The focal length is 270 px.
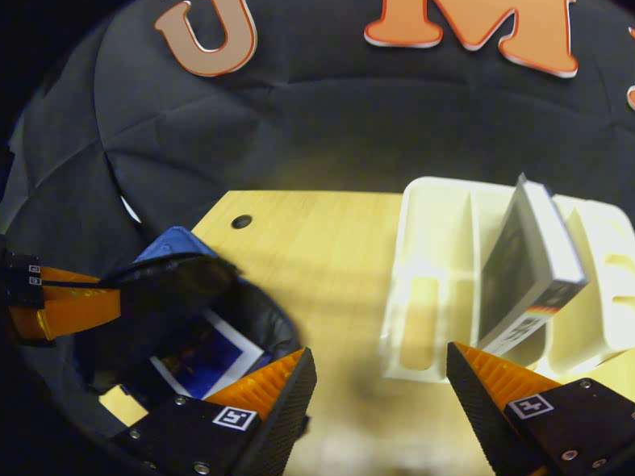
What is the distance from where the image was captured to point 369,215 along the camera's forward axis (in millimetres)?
557

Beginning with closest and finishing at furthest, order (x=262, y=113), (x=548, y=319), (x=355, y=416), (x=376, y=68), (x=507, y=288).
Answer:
(x=548, y=319), (x=507, y=288), (x=355, y=416), (x=376, y=68), (x=262, y=113)

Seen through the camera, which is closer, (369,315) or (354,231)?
(369,315)

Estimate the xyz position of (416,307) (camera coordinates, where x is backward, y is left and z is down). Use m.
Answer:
(-0.357, -0.147, 0.121)

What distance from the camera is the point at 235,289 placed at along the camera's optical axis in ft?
1.310

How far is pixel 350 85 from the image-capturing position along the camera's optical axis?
38.0 centimetres

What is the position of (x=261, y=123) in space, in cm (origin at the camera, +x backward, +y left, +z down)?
(-49.7, 13.2, -27.3)

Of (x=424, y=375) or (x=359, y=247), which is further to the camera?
(x=359, y=247)

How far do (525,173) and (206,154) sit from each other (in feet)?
2.474

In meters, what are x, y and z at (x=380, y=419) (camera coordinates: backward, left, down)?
(-0.243, -0.064, 0.260)

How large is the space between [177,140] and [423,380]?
0.747 meters

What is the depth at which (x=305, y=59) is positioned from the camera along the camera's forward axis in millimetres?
350

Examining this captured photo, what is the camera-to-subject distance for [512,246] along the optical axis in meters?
0.213

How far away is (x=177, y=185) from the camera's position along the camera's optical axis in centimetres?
59.5

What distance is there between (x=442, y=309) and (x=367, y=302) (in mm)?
119

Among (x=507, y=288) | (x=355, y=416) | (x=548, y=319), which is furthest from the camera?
(x=355, y=416)

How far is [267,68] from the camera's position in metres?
0.377

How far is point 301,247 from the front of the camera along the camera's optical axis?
1.694 feet

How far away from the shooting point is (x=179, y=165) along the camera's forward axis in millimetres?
607

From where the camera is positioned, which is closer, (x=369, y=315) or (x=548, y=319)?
(x=548, y=319)

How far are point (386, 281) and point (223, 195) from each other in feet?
1.810

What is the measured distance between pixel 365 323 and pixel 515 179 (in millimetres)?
474

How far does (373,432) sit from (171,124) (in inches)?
30.51
